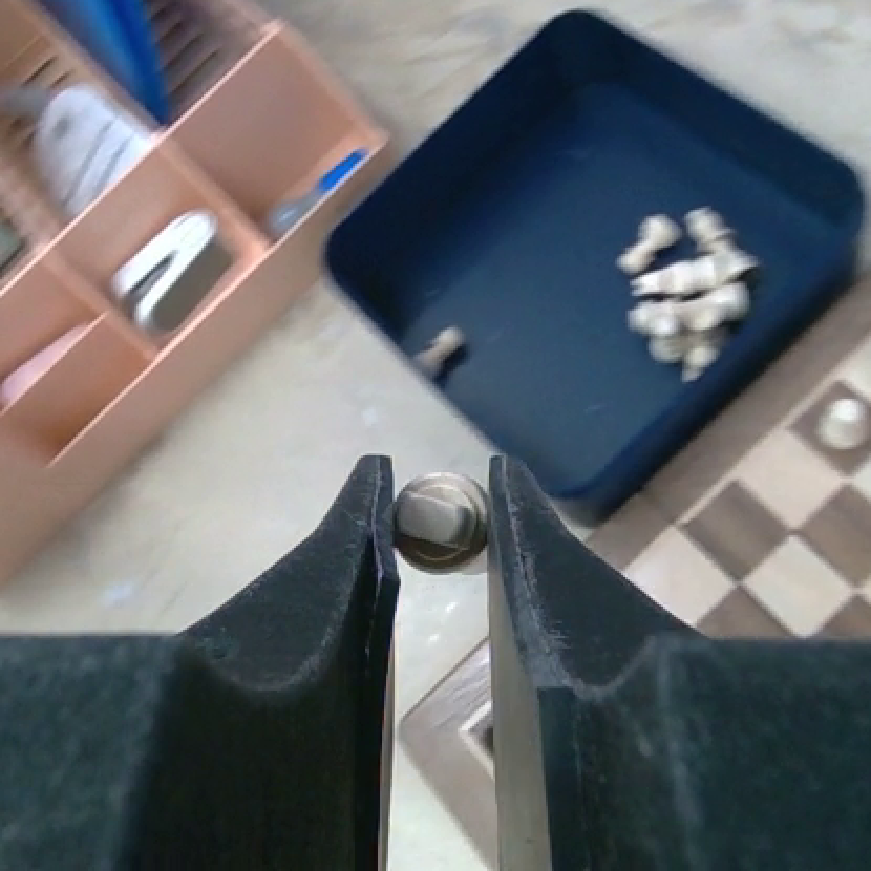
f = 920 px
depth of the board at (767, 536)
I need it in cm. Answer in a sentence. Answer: Measured from the camera, the board at (767, 536) is 35.5 cm away.
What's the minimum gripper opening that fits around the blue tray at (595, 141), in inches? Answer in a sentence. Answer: The blue tray at (595, 141) has a width of 7.5 in.
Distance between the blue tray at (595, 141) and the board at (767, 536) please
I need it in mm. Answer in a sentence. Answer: The distance of the blue tray at (595, 141) from the board at (767, 536) is about 227 mm.
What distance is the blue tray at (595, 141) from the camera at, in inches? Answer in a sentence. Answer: Measured from the camera, the blue tray at (595, 141) is 18.8 in away.
